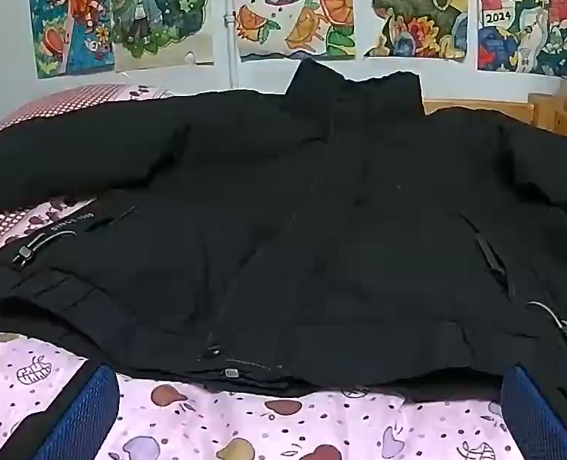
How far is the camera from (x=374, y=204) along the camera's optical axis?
483 millimetres

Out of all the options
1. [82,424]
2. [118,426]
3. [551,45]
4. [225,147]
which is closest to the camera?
[82,424]

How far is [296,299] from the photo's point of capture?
302mm

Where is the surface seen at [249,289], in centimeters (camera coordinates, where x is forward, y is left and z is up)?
(32.0, 2.4, -4.2)

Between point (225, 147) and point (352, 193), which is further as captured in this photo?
point (225, 147)

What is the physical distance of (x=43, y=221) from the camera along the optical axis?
17.98 inches

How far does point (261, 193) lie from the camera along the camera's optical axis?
515 mm

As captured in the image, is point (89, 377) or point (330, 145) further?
point (330, 145)

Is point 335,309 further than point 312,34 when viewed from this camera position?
No

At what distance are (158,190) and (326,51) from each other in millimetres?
598

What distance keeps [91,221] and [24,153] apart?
232 mm

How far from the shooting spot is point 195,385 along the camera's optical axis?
0.821ft

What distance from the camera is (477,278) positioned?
0.297 m

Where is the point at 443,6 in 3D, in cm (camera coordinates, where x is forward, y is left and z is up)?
(87.9, -34.6, 49.6)

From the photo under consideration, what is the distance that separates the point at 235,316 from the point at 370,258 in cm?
10.1

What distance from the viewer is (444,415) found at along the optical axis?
21.7cm

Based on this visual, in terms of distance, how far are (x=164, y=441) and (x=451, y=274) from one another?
21.1 cm

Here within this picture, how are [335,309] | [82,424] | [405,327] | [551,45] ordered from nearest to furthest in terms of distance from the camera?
[82,424], [405,327], [335,309], [551,45]

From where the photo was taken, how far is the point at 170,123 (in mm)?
616

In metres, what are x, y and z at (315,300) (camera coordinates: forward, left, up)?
(0.292, -0.020, -0.046)

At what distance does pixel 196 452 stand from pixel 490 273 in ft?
0.765

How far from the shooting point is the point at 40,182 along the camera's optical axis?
1.631 feet

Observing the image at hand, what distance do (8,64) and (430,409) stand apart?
4.280 ft
